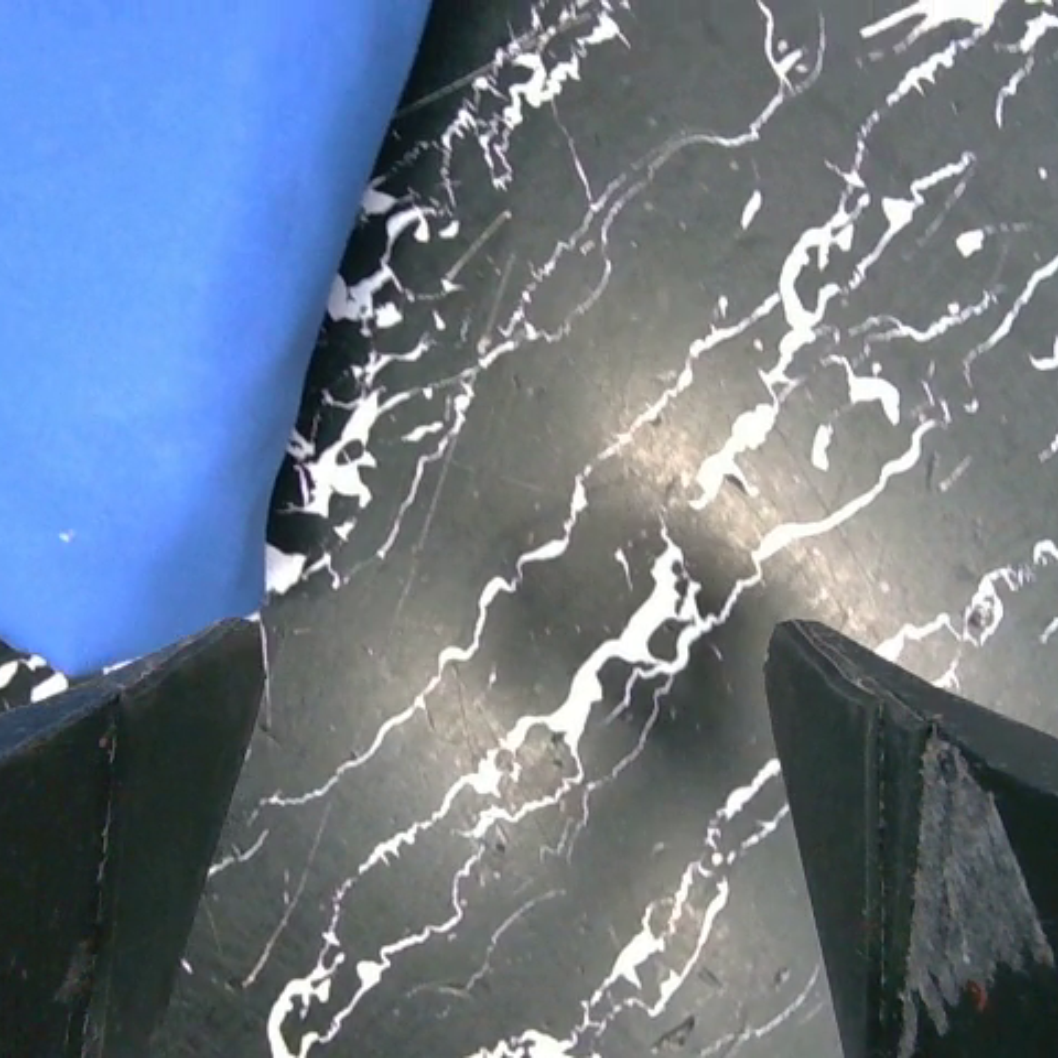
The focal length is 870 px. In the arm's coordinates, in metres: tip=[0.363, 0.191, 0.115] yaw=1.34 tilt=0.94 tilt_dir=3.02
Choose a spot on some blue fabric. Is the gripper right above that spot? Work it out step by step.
Blue fabric: at (109, 188)
Where the gripper would land: (573, 613)
Error right in the image ≈ -0.096 m
Error up in the image ≈ 0.097 m
Image right, in the arm's axes = (cos(yaw), sin(yaw)) = (cos(1.34), sin(1.34)) = (0.229, 0.973)
Image up, in the arm's axes = (-sin(yaw), cos(yaw)) = (-0.973, 0.229)
Move = error right × image right + error up × image up = -0.096 × (0.229, 0.973) + 0.097 × (-0.973, 0.229) = (-0.116, -0.071) m
Goal = tip + move = (0.363, 0.191) + (-0.116, -0.071) = (0.247, 0.120) m
Distance to move = √((-0.116)² + (-0.071)²) = 0.136 m
Lined up (within 0.02 m)? 0.136 ≥ 0.02, so no
